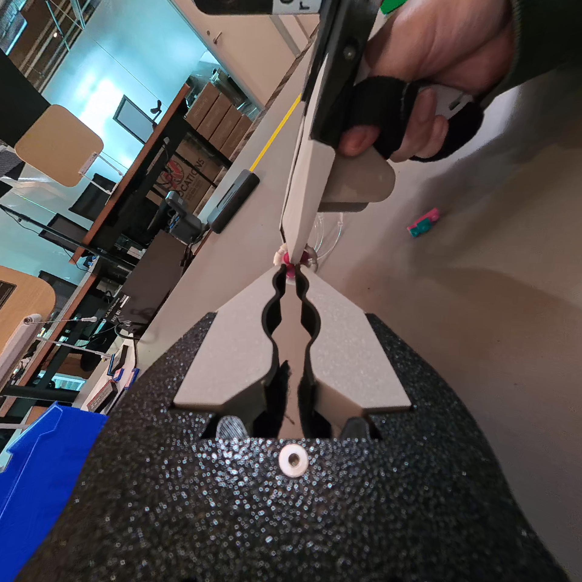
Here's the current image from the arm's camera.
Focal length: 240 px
I need to know which is nearer the camera, the surface at [304, 204] or the surface at [155, 162].
(A) the surface at [155, 162] (B) the surface at [304, 204]
B
Find the depth of the surface at [563, 122].
(A) 81 cm (B) 46 cm (C) 26 cm (D) 15 cm
D
Estimate the distance from the camera to the surface at [372, 469].
(A) 2 cm (B) 5 cm
B
Where along the depth axis is the surface at [95, 65], counting from the camera?
(A) 270 cm (B) 123 cm
A
Would you say the surface at [475, 342] is behind the surface at [74, 447], depth-wise, from the camera's view?
(A) Yes (B) No
B
